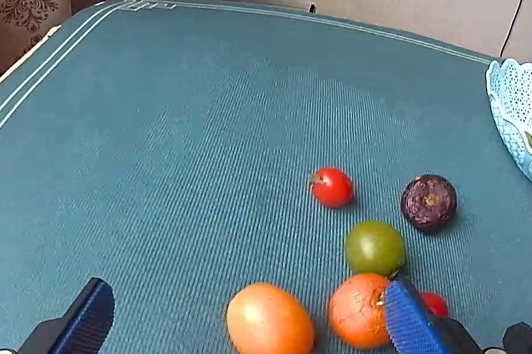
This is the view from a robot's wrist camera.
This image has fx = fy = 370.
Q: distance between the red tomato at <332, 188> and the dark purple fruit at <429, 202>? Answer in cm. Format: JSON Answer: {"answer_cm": 7.0}
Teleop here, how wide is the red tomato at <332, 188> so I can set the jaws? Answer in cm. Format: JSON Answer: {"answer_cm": 2.7}
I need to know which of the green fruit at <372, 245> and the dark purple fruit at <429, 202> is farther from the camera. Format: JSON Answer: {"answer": "dark purple fruit"}
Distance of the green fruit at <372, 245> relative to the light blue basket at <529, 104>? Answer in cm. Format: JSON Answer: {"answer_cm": 34.6}
